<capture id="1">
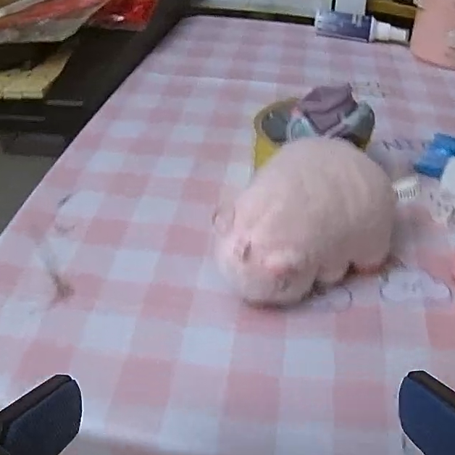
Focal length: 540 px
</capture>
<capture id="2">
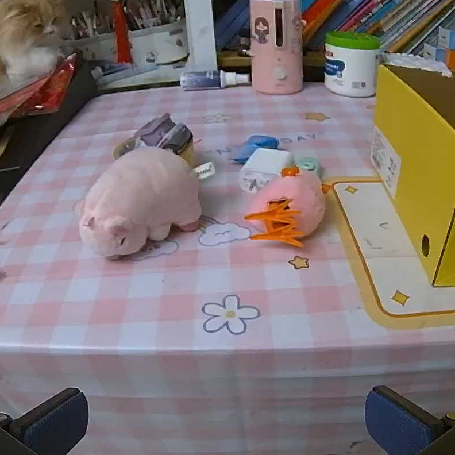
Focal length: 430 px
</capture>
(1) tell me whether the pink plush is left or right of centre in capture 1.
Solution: right
